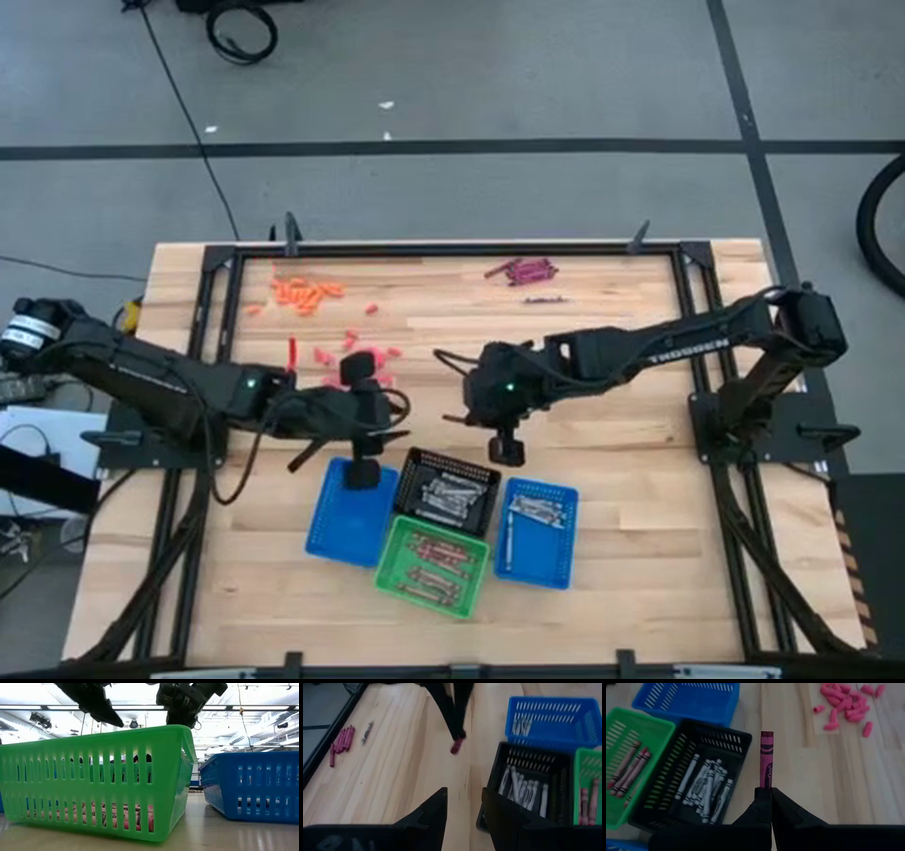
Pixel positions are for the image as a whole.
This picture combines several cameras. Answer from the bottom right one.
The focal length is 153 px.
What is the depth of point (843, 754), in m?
0.250
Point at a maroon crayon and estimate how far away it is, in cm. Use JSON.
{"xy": [767, 760], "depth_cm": 10.1}
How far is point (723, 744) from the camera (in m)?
0.245
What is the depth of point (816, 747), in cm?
25.7
